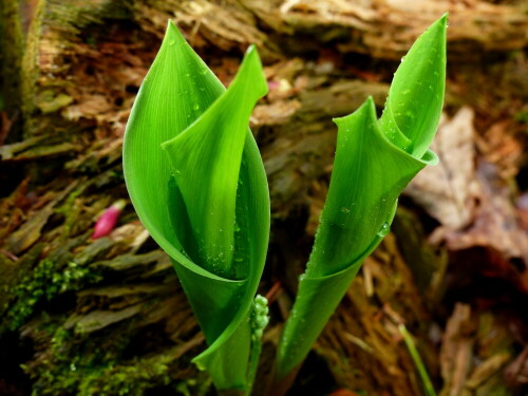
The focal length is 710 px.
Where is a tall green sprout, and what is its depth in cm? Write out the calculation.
Pixel: (203, 196)
Opposite edges: (171, 22), (238, 387)
Apparent span = √((238 − 171)² + (387 − 22)²) = 371 px
Real span ≈ 11.5 cm
Distance from the camera = focal length × real span ÷ apparent span = 710 × 11.5 ÷ 371 = 22.0 cm
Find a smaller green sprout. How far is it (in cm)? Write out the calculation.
Pixel: (369, 186)
Opposite edges: (280, 376), (445, 15)
Apparent span = √((445 − 280)² + (376 − 15)²) = 397 px
Real span ≈ 12.5 cm
Distance from the camera = focal length × real span ÷ apparent span = 710 × 12.5 ÷ 397 = 22.4 cm
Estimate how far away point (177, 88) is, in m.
0.221
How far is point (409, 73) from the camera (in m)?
0.223
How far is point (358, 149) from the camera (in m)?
0.208
